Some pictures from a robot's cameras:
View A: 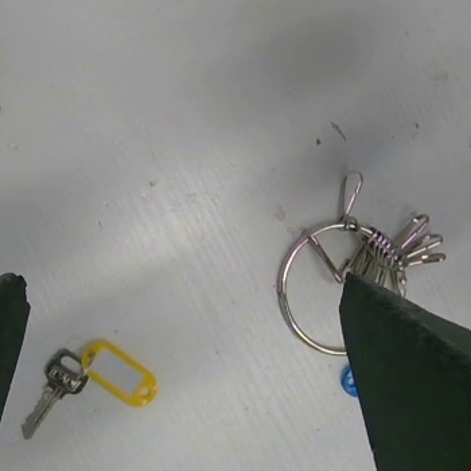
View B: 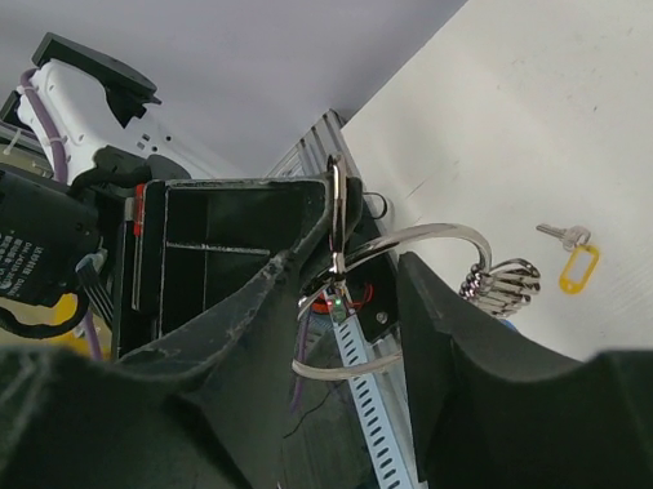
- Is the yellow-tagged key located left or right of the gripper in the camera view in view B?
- right
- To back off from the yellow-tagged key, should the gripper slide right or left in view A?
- right
